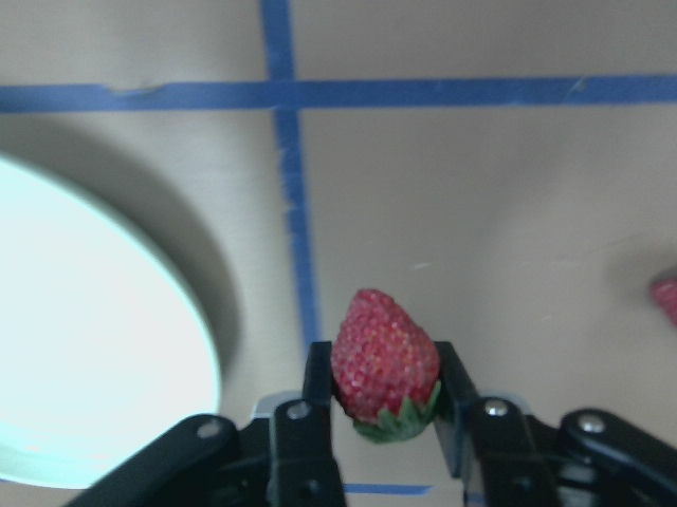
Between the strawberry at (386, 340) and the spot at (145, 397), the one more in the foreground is the strawberry at (386, 340).
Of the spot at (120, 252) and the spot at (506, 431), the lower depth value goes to the spot at (506, 431).
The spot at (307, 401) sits 11.6 centimeters from the camera.
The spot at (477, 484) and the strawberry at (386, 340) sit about 4.5 centimeters from each other.
